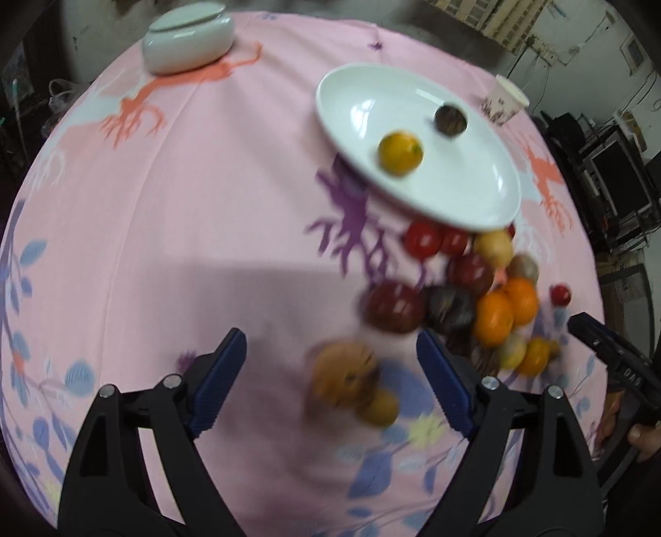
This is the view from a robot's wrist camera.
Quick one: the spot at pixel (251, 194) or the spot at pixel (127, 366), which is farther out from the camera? the spot at pixel (251, 194)
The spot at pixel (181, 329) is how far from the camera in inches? 5.6 in
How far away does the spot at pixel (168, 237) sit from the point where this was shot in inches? 6.3 in
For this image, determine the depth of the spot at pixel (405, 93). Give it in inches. 10.9 in
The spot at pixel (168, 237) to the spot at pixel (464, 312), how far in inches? 8.7 in
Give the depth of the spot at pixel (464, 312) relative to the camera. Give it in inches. 6.3 in
